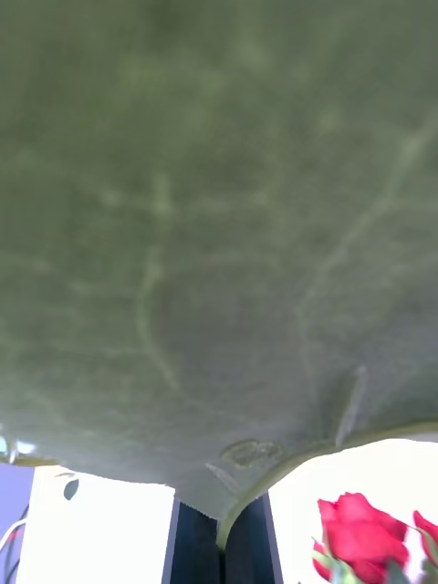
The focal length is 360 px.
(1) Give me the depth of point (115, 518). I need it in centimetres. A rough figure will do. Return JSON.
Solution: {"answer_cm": 48}
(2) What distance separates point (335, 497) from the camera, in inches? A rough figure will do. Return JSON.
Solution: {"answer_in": 16}
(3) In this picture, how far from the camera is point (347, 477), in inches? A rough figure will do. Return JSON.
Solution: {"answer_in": 16}
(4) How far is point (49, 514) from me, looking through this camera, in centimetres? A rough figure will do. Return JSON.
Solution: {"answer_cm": 53}
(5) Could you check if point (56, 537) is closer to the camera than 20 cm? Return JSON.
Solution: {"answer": false}
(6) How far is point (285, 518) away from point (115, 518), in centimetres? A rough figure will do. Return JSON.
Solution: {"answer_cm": 23}
